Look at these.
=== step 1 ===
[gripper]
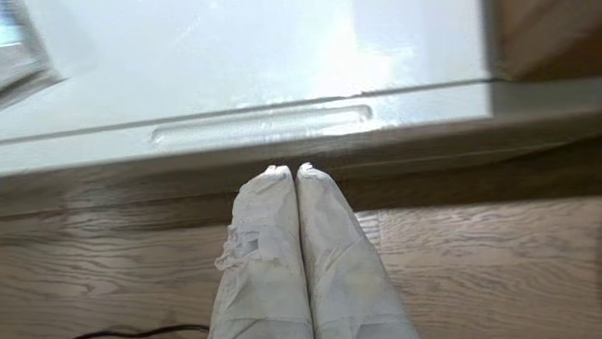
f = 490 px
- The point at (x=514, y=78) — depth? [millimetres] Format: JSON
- {"value_mm": 258}
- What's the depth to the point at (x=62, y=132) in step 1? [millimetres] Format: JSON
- {"value_mm": 264}
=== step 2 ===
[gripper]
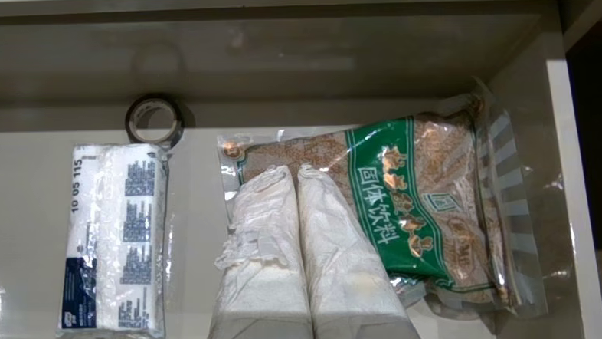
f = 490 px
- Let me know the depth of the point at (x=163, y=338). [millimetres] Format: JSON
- {"value_mm": 453}
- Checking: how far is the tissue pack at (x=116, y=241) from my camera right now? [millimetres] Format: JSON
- {"value_mm": 447}
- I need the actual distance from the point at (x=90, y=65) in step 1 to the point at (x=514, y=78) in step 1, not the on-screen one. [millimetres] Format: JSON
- {"value_mm": 219}
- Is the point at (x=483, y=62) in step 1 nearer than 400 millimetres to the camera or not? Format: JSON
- {"value": true}
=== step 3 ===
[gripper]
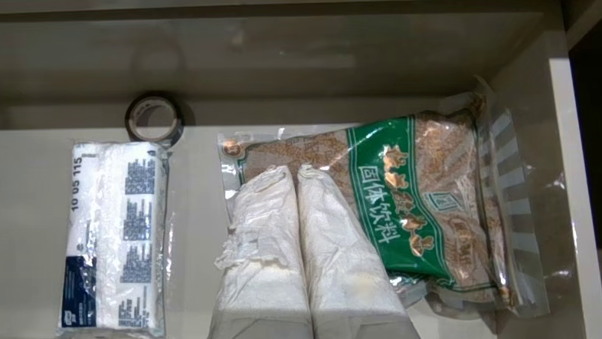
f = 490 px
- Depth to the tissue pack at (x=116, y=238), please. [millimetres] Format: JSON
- {"value_mm": 447}
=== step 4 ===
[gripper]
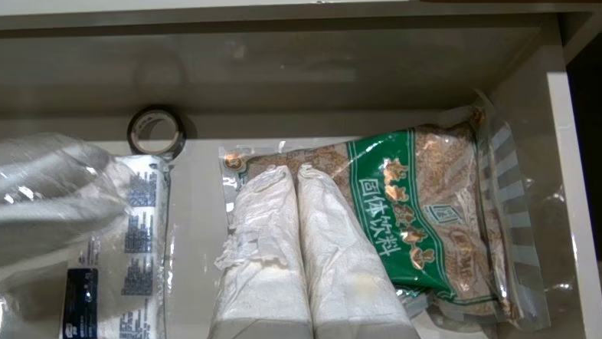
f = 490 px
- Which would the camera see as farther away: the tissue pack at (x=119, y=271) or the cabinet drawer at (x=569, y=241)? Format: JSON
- {"value": "tissue pack"}
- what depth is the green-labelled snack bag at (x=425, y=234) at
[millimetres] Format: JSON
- {"value_mm": 446}
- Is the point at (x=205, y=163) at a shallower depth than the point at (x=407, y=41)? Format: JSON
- {"value": false}
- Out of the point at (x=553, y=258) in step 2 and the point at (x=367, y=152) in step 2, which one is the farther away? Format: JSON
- {"value": "point at (x=367, y=152) in step 2"}
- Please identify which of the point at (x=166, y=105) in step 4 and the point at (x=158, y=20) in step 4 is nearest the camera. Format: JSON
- {"value": "point at (x=158, y=20) in step 4"}
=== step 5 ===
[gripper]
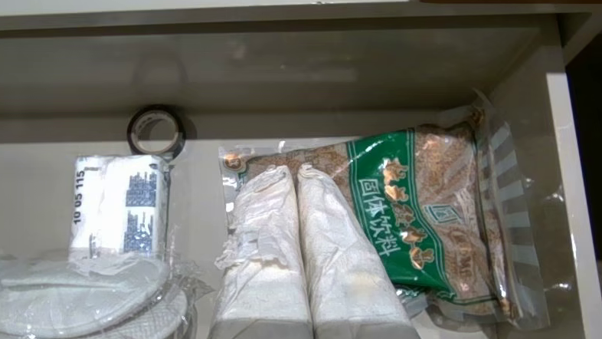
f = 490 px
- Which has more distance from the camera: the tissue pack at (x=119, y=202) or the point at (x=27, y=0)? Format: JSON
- {"value": "tissue pack at (x=119, y=202)"}
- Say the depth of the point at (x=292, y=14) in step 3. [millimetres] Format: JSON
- {"value_mm": 380}
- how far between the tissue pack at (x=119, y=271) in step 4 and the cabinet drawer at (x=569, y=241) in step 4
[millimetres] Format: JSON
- {"value_mm": 374}
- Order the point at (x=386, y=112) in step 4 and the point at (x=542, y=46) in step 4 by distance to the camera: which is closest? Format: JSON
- {"value": "point at (x=542, y=46) in step 4"}
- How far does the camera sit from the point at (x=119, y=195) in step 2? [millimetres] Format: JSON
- {"value_mm": 461}
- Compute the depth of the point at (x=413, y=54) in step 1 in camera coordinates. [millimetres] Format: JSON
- {"value_mm": 259}
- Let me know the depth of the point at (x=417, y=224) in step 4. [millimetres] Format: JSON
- {"value_mm": 459}
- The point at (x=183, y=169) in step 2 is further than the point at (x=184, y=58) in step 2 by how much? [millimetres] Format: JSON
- {"value_mm": 74}
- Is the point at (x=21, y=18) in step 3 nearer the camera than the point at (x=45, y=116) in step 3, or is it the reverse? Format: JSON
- {"value": "point at (x=21, y=18) in step 3"}
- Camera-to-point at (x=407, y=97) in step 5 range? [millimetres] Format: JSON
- {"value_mm": 511}
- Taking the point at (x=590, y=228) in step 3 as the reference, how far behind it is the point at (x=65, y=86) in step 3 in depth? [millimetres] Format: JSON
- {"value_mm": 115}
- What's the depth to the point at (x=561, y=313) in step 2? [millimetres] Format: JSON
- {"value_mm": 386}
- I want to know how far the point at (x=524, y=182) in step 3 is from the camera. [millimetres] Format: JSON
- {"value_mm": 433}
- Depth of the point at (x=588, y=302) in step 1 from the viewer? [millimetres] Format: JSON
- {"value_mm": 814}
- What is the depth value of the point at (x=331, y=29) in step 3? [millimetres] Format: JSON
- {"value_mm": 404}
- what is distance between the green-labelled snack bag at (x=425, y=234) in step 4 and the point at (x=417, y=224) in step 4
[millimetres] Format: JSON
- {"value_mm": 16}
